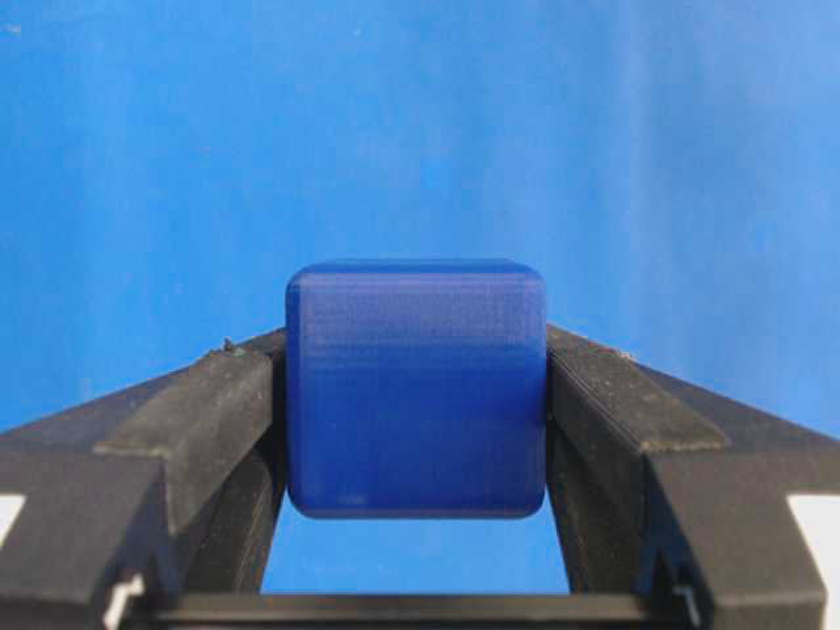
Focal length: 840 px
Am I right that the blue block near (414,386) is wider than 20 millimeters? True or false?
true
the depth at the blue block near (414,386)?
~5.3 inches
